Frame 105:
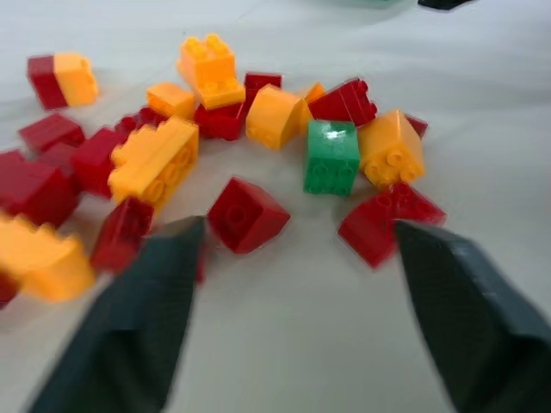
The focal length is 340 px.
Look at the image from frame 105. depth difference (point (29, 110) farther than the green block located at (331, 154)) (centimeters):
7.9
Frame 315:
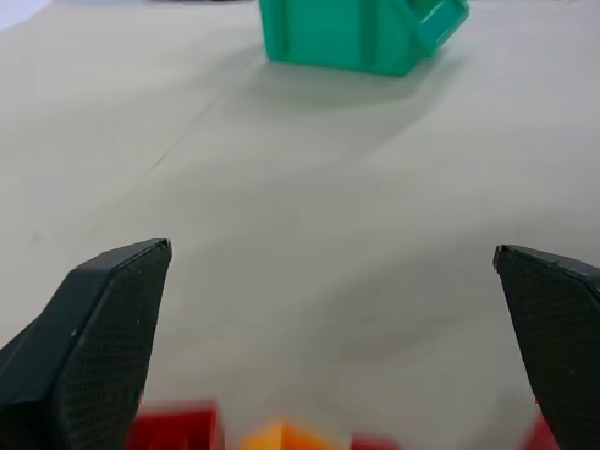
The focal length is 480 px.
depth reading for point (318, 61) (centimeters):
45.5
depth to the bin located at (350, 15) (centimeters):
41.8
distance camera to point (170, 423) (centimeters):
15.4
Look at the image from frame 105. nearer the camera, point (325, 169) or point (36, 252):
point (36, 252)
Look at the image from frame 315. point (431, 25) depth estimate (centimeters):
41.4
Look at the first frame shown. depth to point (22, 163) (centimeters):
17.9
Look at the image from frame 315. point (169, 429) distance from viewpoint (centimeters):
15.3
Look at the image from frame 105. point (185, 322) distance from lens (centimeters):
8.2
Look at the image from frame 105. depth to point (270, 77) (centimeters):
26.5
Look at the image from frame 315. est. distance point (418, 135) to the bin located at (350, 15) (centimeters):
14.7
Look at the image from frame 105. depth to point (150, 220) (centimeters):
17.7
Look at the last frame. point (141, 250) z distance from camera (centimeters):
8.8
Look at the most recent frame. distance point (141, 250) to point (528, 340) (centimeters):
7.4
